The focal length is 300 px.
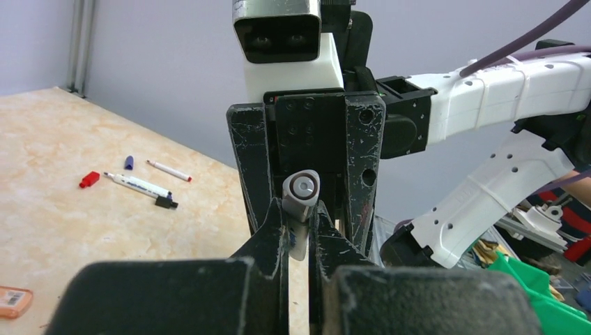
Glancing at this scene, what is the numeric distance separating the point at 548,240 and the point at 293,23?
1432 millimetres

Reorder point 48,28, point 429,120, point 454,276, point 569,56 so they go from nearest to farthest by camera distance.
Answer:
point 454,276
point 429,120
point 569,56
point 48,28

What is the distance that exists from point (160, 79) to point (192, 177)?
0.28m

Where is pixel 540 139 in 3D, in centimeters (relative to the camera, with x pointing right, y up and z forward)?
(27.8, 3.2, 34.5)

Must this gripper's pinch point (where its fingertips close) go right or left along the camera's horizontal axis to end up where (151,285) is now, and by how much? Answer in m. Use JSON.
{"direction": "left", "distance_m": 0.016}

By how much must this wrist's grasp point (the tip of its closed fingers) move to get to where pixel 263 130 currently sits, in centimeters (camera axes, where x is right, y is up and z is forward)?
(-2.0, 4.0, 1.7)

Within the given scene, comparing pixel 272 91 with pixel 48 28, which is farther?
pixel 48 28

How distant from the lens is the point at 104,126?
0.60 m

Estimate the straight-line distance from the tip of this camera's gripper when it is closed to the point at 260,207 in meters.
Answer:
0.03

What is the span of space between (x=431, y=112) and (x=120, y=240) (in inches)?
16.07

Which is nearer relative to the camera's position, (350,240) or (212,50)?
(350,240)

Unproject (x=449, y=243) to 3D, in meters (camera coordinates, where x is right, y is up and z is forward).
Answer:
(0.192, -0.098, 0.387)

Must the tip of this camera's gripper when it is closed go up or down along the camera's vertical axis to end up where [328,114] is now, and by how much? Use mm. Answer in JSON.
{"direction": "up", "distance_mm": 49}

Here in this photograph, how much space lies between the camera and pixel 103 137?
1.875 ft

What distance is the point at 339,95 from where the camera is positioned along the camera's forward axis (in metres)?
0.17

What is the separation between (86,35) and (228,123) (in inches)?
28.37

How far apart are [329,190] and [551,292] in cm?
15.1

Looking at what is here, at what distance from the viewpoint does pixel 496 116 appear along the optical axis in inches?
11.78

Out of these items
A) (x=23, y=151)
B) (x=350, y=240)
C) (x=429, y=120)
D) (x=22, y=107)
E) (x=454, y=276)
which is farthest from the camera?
(x=22, y=107)

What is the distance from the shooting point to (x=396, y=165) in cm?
71.6

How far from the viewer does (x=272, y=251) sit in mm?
86

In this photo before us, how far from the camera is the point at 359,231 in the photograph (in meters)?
0.16

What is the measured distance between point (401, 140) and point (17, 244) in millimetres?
429

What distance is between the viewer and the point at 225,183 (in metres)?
0.61

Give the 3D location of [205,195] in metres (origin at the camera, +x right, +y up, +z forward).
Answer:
(-0.175, -0.052, 0.553)

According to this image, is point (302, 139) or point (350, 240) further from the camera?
point (302, 139)

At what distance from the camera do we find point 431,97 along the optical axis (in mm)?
267
